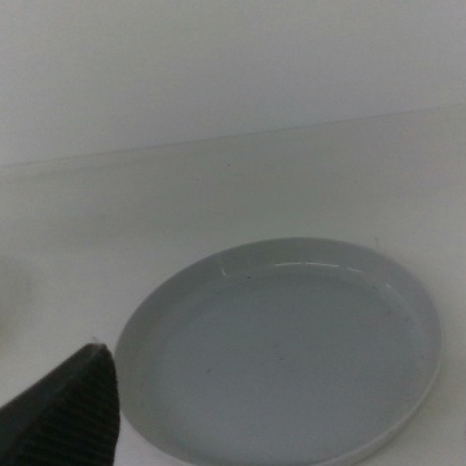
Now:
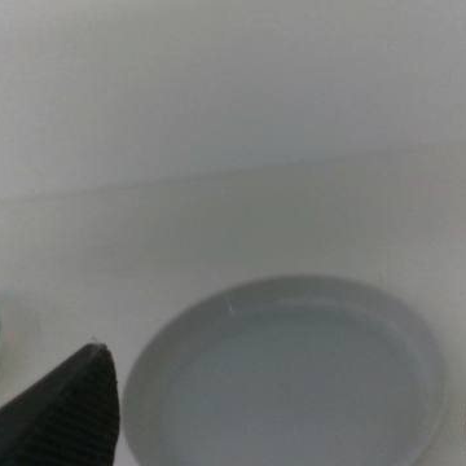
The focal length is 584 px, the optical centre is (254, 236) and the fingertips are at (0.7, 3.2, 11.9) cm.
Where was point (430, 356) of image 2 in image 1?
[426, 317]
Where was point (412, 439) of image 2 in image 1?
[406, 400]
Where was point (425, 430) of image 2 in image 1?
[419, 390]
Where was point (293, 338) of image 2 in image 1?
[286, 300]
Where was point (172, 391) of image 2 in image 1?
[164, 355]
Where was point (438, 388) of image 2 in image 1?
[433, 350]
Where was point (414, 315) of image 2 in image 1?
[411, 275]
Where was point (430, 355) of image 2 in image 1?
[426, 315]
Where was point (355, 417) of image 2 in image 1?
[349, 378]
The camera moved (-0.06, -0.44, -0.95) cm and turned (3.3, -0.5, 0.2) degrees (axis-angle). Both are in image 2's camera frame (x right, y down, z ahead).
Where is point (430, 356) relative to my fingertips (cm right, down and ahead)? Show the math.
In image 1: (426, 317)
Lens distortion: small
With the camera's turn undone = (426, 317) rotated by (-3.3, 0.5, -0.2) degrees = (434, 351)
Parallax in y = 351 - 356 = -5 px, too small to triangulate
Depth by eye ≈ 33.7 cm
Right of the camera = (x - centre x) × depth / focal length = (430 - 254) × 33.7 / 584 = 10.2 cm
Down from the camera = (y - centre y) × depth / focal length = (356 - 236) × 33.7 / 584 = 6.9 cm
From the fingertips = (right, down, depth) - fingertips = (10.2, 6.9, 33.7) - (0.7, 3.2, 11.9) = (9.5, 3.7, 21.8) cm
If I closed now, would that point be between the fingertips? no
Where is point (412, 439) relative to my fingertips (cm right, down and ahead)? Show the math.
In image 1: (406, 400)
Lens distortion: small
With the camera's turn undone = (406, 400) rotated by (-3.3, 0.5, -0.2) degrees = (415, 437)
Parallax in x = 415 - 412 = 3 px, too small to triangulate
Depth by eye ≈ 29.9 cm
Right of the camera = (x - centre x) × depth / focal length = (412 - 254) × 29.9 / 584 = 8.1 cm
Down from the camera = (y - centre y) × depth / focal length = (439 - 236) × 29.9 / 584 = 10.4 cm
From the fingertips = (right, down, depth) - fingertips = (8.1, 10.4, 29.9) - (0.7, 3.2, 11.9) = (7.4, 7.2, 18.0) cm
If I closed now, would that point be between the fingertips? no
